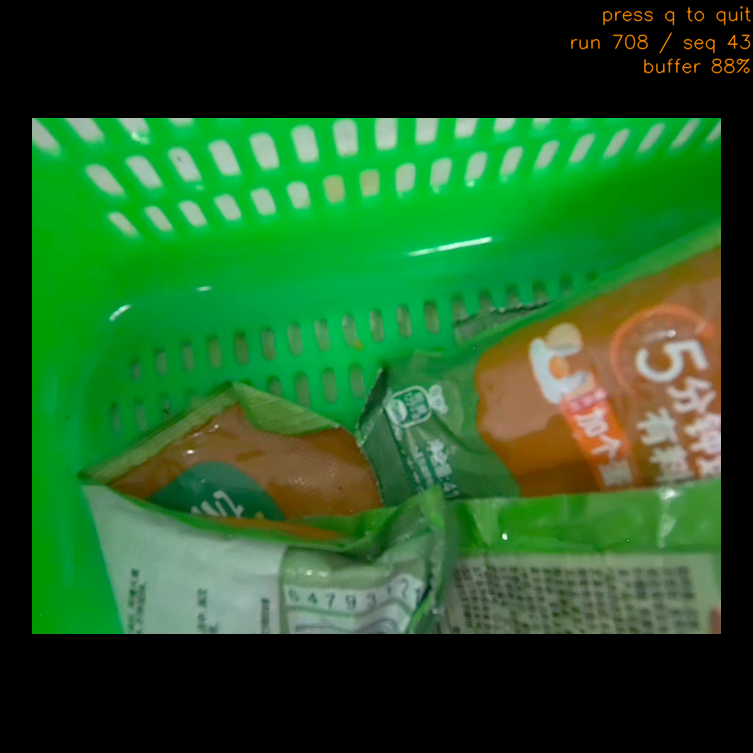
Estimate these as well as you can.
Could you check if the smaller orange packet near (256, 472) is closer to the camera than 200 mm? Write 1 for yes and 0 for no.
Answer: 1
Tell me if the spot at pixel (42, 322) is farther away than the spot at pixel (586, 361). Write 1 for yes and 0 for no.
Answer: 1
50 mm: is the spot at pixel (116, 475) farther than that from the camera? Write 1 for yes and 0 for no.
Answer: 1
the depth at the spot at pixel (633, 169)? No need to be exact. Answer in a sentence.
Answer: In camera coordinates, the spot at pixel (633, 169) has a depth of 102 mm.
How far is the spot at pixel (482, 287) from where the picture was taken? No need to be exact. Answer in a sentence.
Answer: The photo places the spot at pixel (482, 287) at a depth of 112 mm.
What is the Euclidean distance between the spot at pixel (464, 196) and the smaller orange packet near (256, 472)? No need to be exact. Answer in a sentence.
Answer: The 3D distance between the spot at pixel (464, 196) and the smaller orange packet near (256, 472) comes to 73 mm.
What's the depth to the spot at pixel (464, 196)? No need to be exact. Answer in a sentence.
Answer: Measured from the camera, the spot at pixel (464, 196) is 102 mm away.
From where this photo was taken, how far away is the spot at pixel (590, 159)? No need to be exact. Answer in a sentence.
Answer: From the viewpoint of this photo, the spot at pixel (590, 159) is 98 mm away.
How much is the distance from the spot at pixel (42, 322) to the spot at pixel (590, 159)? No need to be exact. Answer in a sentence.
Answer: A straight line from the spot at pixel (42, 322) to the spot at pixel (590, 159) would be 119 mm long.
